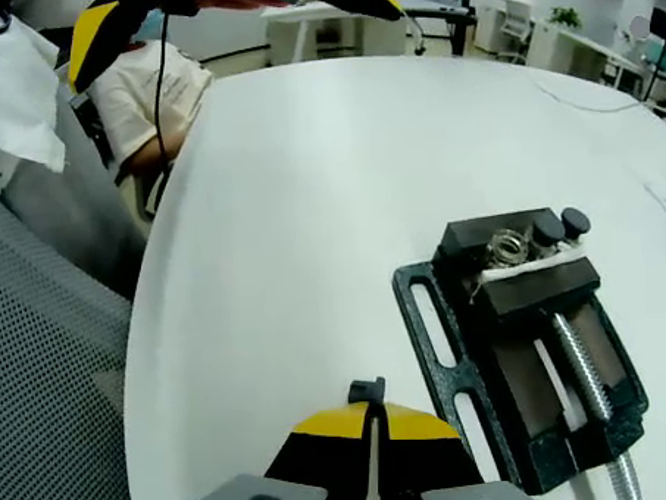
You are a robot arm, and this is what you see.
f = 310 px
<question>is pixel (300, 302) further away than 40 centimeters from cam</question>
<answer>nope</answer>
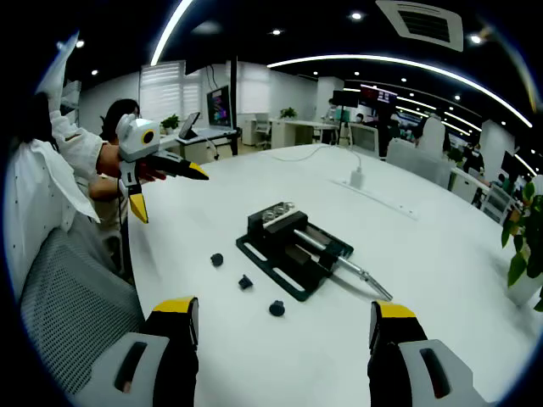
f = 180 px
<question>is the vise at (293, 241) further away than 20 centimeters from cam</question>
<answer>yep</answer>
